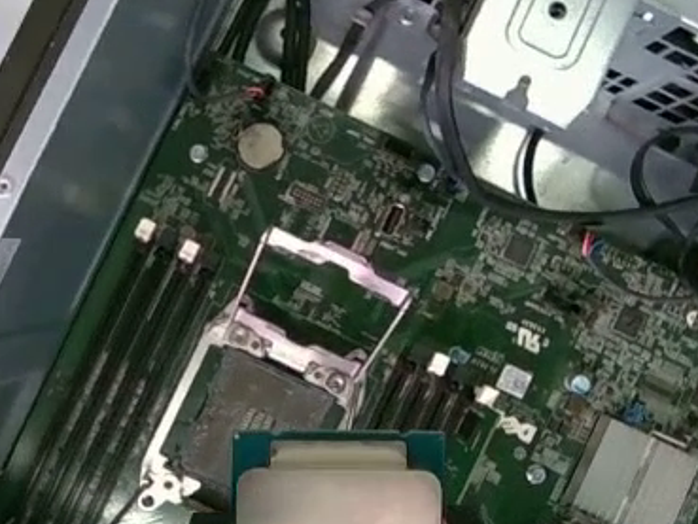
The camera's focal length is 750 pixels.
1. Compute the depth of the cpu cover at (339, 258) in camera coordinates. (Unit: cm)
28.0
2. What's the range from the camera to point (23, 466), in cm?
31.7
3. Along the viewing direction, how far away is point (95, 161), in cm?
25.5
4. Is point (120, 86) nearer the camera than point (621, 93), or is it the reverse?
point (120, 86)
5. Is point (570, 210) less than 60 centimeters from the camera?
yes
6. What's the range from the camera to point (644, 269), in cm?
34.4
